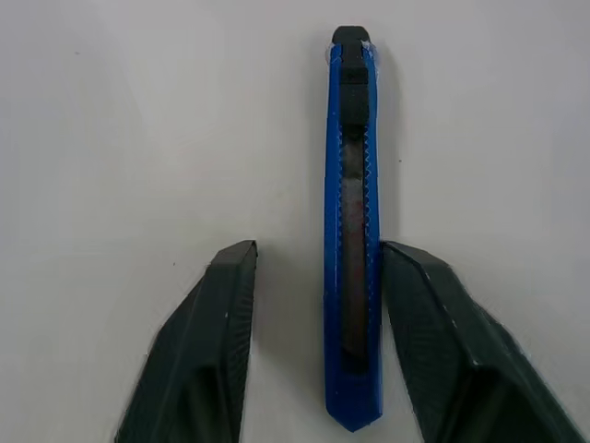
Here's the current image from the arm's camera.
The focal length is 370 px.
depth to point (212, 194): 10.6 centimetres
blue cutter position in the image: (352, 232)
Distance (point (345, 248), point (303, 203)): 1.7 centimetres
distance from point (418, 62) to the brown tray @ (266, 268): Not in frame
